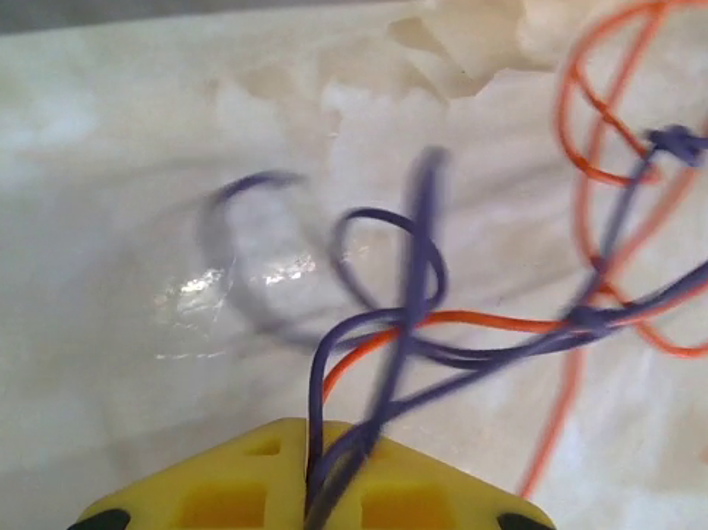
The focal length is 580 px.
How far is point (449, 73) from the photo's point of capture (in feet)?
0.42

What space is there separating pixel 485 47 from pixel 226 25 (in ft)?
0.20

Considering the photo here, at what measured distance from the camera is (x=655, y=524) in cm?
14.3

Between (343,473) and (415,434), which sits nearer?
(343,473)

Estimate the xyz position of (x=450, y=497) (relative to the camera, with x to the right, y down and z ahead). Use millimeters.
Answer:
(11, 27, 70)

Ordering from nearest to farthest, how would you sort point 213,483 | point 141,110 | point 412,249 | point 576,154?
point 213,483
point 141,110
point 412,249
point 576,154

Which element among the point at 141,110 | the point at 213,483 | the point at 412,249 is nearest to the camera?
the point at 213,483

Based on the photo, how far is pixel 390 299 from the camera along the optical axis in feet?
0.38

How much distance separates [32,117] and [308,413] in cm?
6.7

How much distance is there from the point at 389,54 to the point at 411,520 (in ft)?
0.29

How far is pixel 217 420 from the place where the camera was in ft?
0.32

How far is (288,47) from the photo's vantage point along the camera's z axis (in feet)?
0.36

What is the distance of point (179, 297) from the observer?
0.319ft

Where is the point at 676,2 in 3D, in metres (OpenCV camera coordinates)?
(0.091, -0.074, 0.165)

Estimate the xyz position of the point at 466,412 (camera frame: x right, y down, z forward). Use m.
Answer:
(0.023, 0.030, 0.122)

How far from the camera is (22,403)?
0.279ft

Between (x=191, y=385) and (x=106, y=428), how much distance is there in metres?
0.01

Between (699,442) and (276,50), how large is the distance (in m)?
0.14

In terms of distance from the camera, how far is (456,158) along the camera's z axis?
12.6cm

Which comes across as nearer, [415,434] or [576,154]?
[415,434]

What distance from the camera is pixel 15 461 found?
84 millimetres

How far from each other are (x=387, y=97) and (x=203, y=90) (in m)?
0.04

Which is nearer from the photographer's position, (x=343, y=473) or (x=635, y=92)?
(x=343, y=473)
